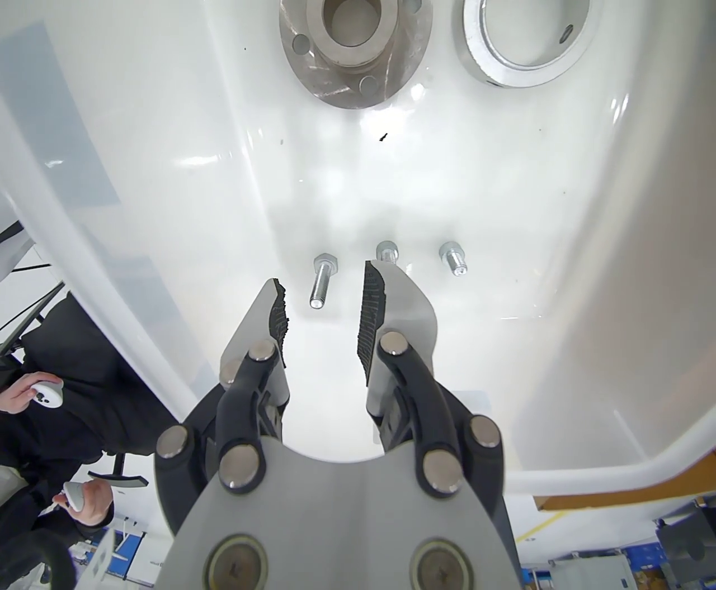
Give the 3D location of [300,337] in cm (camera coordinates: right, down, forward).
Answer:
(-3.4, 4.0, 20.8)

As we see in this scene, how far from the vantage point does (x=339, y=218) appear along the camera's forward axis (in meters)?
0.148

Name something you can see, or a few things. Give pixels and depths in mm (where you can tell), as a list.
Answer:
- hex bolt (321, 279): 154 mm
- dark metal flange (356, 50): 85 mm
- silver ring (526, 41)

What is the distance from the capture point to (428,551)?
0.150 ft

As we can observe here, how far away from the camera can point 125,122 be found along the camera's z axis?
129 millimetres

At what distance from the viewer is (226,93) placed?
0.386ft

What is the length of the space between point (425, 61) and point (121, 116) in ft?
0.475

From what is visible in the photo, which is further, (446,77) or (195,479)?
(446,77)

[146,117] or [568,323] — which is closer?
[146,117]

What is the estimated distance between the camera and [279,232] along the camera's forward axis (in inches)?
6.17

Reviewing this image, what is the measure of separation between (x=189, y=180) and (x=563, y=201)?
0.195 meters

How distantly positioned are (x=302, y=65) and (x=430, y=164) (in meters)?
0.068

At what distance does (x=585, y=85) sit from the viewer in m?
0.099

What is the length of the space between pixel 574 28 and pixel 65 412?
41.78 inches

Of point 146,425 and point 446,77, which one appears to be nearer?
point 446,77

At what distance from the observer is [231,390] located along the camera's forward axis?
7.5 centimetres

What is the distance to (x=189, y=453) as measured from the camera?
63 mm

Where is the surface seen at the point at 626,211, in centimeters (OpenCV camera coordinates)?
(14.1, -3.7, 12.1)
